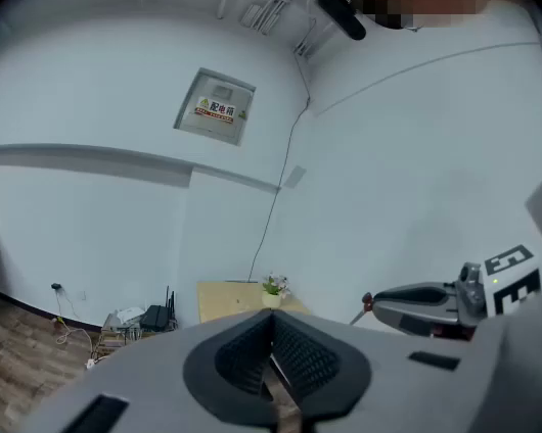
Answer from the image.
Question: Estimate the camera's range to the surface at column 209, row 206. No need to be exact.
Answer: about 1021 mm

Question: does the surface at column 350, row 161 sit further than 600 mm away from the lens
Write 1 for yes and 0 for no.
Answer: 1

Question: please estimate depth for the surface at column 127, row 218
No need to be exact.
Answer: about 838 mm

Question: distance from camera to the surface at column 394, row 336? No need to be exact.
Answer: about 54 mm

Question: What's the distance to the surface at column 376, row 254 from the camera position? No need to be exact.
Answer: about 618 mm

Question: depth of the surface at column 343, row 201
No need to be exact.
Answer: about 846 mm

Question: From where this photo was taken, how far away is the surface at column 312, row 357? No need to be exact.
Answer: about 58 mm

